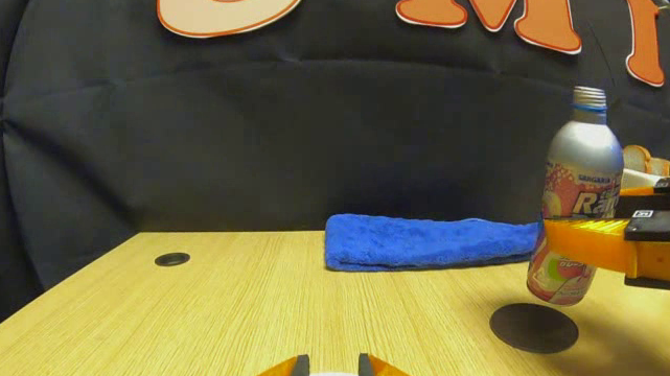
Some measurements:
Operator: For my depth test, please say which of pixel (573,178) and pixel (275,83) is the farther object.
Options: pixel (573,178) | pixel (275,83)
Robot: pixel (275,83)
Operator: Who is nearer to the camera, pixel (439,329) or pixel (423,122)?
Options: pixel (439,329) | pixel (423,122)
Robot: pixel (439,329)
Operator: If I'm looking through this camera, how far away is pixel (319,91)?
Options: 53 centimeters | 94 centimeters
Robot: 53 centimeters
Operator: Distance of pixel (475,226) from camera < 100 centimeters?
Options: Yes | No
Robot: Yes
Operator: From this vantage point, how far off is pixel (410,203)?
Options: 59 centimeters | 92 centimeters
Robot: 59 centimeters
